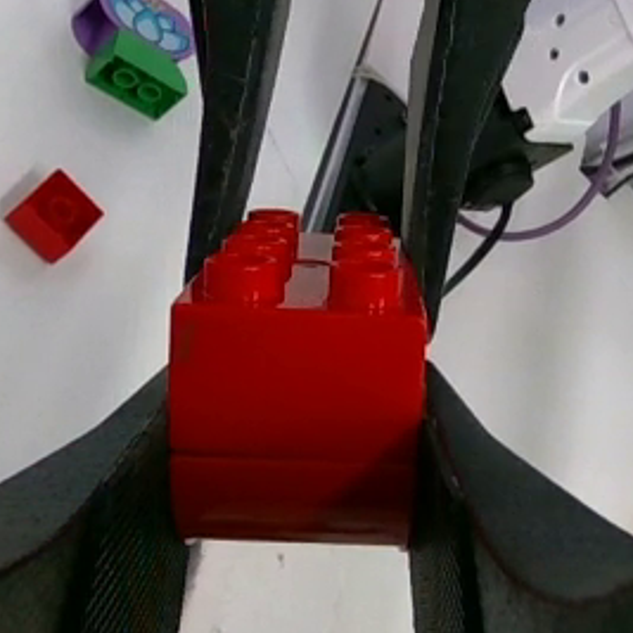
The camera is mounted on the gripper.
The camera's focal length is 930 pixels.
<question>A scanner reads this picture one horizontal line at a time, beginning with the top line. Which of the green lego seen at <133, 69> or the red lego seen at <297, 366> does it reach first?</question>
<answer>The green lego</answer>
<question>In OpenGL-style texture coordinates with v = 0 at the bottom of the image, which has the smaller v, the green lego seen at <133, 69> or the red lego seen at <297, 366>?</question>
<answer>The red lego</answer>
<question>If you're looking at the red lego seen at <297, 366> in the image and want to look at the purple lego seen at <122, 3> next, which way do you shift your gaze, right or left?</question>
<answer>Left</answer>
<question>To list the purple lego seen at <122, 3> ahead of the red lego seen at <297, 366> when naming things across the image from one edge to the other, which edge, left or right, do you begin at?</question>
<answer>Left</answer>
